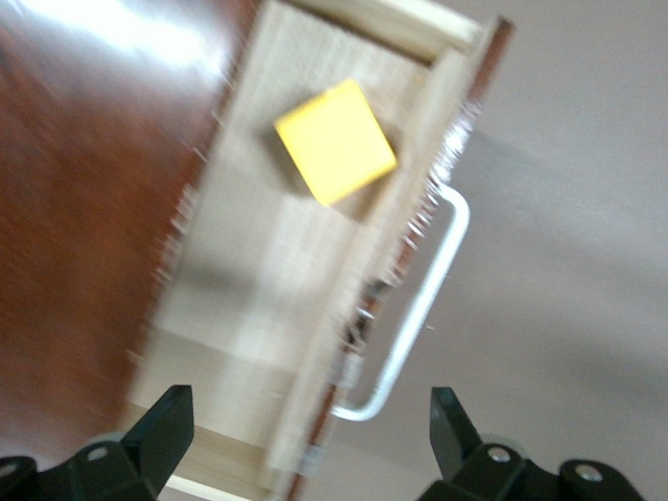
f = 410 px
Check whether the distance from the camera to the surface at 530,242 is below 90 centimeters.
yep
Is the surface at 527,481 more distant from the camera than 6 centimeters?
yep
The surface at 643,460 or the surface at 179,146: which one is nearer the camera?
the surface at 179,146
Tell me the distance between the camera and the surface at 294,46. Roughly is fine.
26 centimeters
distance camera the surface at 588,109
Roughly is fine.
38 centimeters
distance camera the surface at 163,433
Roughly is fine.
13 centimeters
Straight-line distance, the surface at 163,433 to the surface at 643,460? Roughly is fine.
53 centimeters
